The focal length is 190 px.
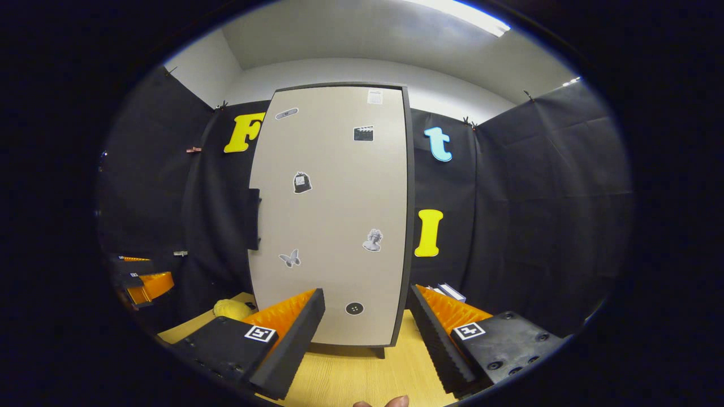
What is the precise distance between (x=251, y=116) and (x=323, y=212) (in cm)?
97.5

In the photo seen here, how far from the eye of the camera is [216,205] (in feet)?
2.385

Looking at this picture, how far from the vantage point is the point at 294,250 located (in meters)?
0.333

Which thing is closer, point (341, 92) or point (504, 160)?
point (341, 92)

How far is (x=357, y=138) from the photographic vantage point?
1.150 ft

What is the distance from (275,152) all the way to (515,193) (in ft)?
3.321

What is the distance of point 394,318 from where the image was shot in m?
0.324

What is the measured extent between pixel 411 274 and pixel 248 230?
2.715 ft

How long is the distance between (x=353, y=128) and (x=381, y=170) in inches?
4.94

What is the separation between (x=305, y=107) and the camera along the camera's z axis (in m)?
0.362

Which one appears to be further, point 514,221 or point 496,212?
point 496,212

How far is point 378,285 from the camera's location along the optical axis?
0.328 metres

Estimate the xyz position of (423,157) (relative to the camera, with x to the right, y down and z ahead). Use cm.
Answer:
(33.6, -31.2, 92.5)

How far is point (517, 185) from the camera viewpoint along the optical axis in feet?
2.131

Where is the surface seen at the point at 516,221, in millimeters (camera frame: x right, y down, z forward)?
(747, 76, 647)

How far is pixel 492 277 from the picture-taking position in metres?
0.711

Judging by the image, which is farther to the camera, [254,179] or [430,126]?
[430,126]

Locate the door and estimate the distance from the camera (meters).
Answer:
(334, 226), 0.337 meters
